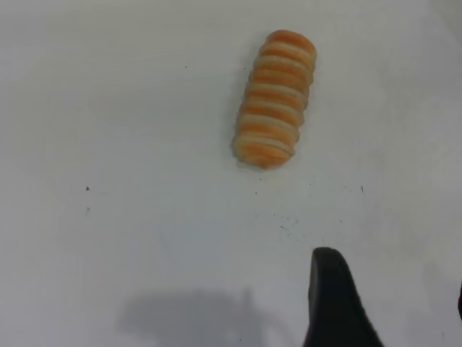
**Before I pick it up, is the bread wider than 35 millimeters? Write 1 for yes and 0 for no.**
1

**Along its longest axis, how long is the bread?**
~143 millimeters

